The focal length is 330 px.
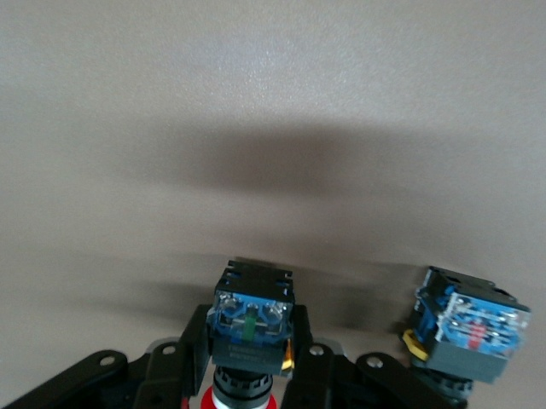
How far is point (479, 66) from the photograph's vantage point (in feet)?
0.458

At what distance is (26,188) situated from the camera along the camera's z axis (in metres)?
0.170

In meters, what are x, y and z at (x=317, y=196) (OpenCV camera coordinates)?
(0.020, -0.005, 0.159)

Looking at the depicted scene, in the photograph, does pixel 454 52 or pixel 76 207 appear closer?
pixel 454 52

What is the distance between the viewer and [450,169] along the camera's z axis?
0.151 meters

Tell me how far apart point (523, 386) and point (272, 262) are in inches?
5.97

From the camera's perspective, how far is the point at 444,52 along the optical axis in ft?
0.456

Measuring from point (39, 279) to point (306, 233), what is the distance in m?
0.151

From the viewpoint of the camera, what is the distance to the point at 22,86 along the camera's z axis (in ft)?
0.513

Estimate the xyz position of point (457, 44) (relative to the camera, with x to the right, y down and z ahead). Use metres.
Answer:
(0.077, -0.068, 0.138)

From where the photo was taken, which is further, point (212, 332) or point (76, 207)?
point (76, 207)

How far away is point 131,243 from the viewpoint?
0.173 metres

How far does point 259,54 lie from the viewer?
0.475ft

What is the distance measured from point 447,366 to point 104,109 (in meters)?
0.197

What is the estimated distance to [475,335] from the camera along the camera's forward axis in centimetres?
14.1

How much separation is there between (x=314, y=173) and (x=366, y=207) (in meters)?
0.030

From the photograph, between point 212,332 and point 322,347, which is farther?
point 212,332
